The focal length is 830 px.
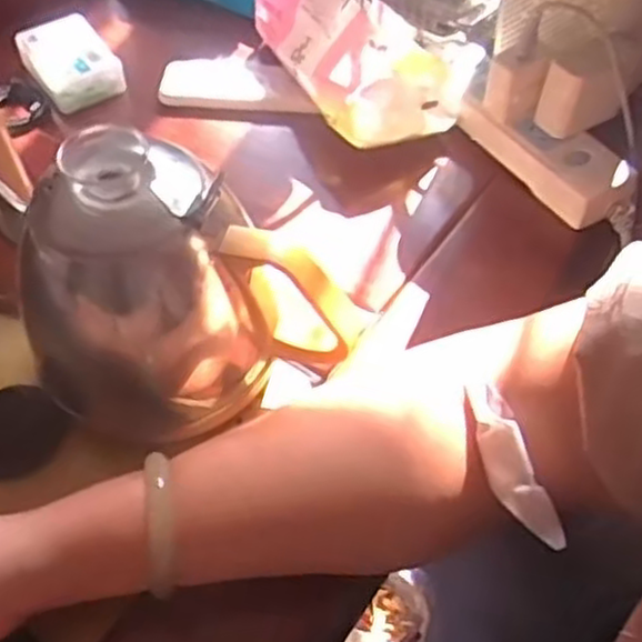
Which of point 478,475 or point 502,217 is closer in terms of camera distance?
point 478,475

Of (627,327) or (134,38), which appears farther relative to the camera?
(134,38)

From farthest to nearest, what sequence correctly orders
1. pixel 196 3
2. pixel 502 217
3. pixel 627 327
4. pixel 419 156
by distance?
pixel 196 3
pixel 419 156
pixel 502 217
pixel 627 327

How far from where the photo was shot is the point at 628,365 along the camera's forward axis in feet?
1.064

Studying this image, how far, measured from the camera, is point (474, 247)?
0.556 m

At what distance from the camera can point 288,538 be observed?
0.384 m

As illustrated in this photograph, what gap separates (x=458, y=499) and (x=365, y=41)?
12.98 inches

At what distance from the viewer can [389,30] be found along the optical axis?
561 millimetres

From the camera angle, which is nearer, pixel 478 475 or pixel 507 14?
pixel 478 475

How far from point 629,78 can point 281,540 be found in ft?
1.323

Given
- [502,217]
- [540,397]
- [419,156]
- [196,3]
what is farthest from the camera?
[196,3]

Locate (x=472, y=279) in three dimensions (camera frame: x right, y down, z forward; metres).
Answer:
(0.100, -0.027, 0.542)

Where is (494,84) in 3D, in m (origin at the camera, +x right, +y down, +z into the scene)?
(0.120, -0.162, 0.563)

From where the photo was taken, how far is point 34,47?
2.125 ft

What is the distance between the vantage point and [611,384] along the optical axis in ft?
1.078

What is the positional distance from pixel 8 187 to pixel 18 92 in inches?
9.20

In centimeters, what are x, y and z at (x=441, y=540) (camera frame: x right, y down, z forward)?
(5.7, 10.3, 39.2)

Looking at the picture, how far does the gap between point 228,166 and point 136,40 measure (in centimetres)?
22.4

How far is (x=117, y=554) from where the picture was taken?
371 millimetres

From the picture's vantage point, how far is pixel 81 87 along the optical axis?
632 millimetres

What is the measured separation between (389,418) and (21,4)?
0.529 metres

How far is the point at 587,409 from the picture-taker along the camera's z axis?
13.21 inches
